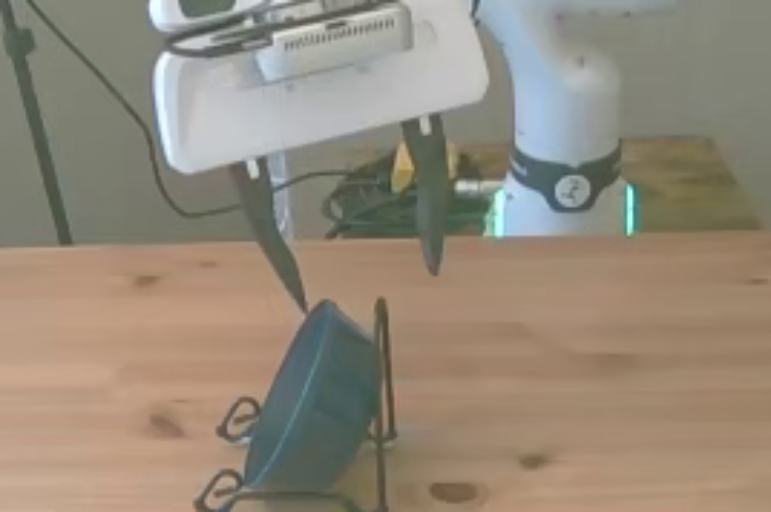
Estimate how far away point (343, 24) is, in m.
0.641
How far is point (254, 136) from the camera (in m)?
0.648
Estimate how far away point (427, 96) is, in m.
0.672
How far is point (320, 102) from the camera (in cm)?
65.5
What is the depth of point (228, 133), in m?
0.643
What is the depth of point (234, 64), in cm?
63.9
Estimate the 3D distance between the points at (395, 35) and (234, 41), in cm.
9.8
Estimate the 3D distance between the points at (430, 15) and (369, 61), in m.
0.046
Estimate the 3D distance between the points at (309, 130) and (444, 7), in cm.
10.9
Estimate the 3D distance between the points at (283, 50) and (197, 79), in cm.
5.3
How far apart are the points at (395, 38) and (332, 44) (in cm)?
3.8
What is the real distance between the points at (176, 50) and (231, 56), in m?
0.032
